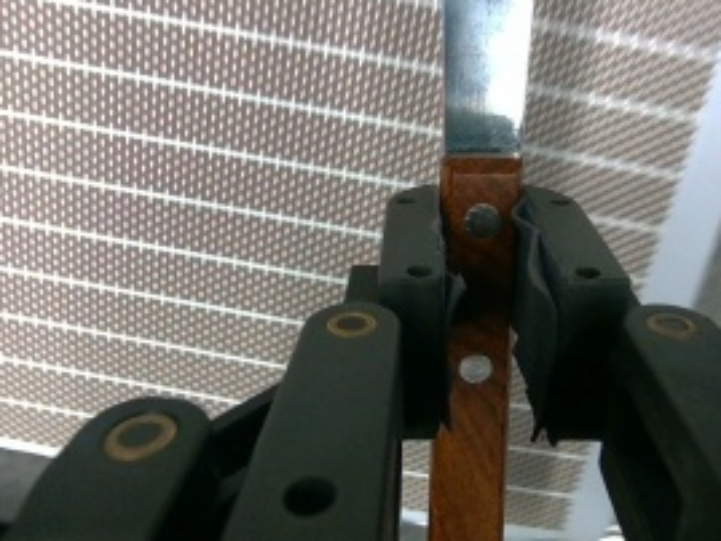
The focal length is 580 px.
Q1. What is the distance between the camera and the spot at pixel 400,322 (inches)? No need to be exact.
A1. 3 in

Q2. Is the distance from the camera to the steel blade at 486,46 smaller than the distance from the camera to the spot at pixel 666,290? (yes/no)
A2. Yes

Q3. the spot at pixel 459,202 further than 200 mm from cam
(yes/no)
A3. No

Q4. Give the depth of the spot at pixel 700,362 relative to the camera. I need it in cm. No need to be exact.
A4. 6 cm

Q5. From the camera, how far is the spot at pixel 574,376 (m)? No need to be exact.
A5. 0.08 m

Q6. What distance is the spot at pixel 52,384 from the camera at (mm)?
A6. 166 mm

